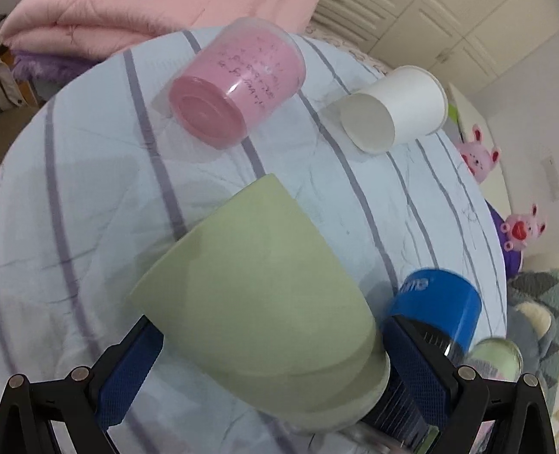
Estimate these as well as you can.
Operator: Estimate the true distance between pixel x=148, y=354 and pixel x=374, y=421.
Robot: Approx. 104 mm
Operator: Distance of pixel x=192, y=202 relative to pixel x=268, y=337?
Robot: Approx. 92 mm
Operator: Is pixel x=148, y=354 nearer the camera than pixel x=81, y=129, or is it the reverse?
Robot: Pixel x=148, y=354
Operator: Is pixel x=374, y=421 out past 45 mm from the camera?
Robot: Yes
